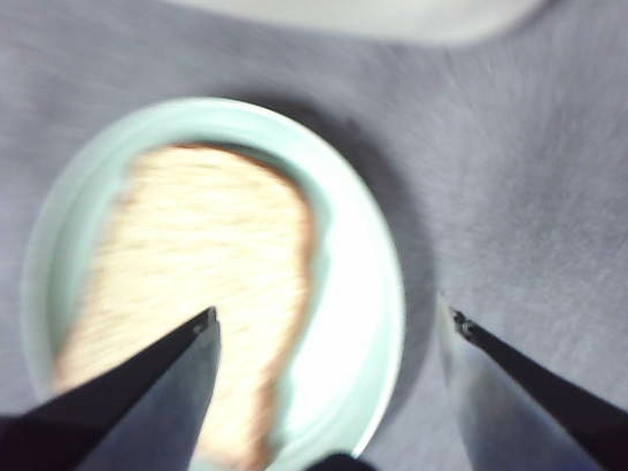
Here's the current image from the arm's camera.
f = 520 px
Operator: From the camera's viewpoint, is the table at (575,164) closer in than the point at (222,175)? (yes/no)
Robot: Yes.
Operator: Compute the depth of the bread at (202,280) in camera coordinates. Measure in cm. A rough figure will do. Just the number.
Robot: 25
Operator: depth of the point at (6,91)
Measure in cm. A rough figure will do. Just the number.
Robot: 33
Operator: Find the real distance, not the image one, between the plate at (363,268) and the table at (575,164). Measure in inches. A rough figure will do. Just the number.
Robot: 4
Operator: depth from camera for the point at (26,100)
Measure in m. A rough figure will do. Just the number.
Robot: 0.32
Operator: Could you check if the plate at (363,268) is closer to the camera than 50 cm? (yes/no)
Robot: Yes.
